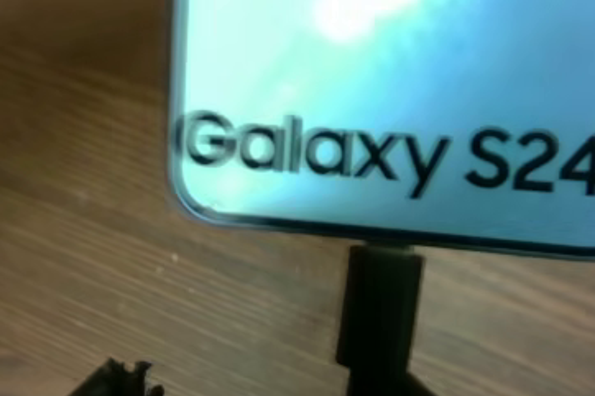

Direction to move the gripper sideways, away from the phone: left.
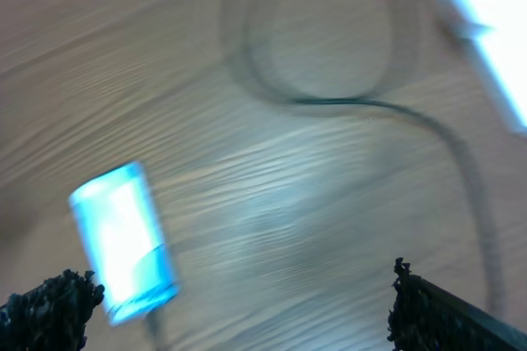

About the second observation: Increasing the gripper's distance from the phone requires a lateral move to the right.
